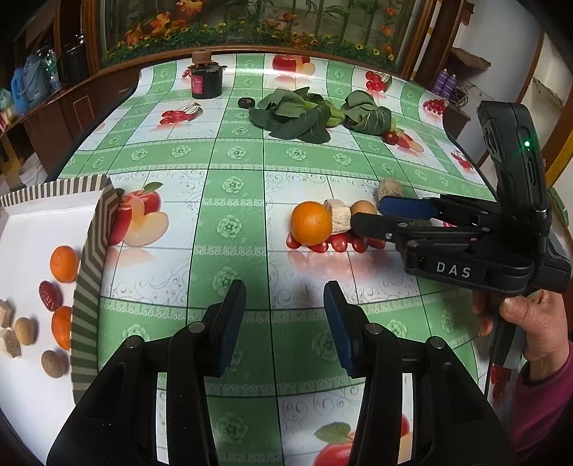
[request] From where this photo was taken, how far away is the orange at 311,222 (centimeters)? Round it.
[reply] ~16 cm
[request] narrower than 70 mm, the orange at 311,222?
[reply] Yes
